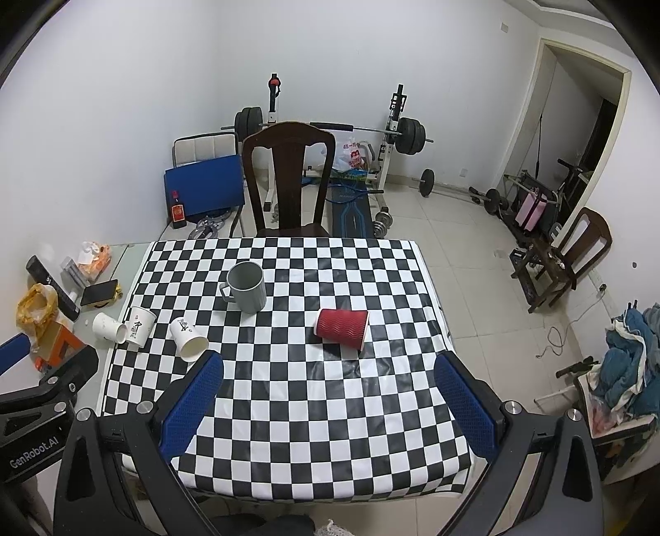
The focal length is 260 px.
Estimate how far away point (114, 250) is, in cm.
67.3
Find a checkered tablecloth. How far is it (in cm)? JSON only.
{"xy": [330, 412], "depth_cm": 45.8}
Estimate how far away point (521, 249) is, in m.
2.06
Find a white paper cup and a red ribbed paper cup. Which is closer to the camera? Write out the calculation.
White paper cup: at (189, 339), depth ≈ 45.3 cm
Red ribbed paper cup: at (341, 325), depth ≈ 51.3 cm
Comparison: 45.3 < 51.3
Closer to the camera: white paper cup
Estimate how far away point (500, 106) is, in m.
1.69
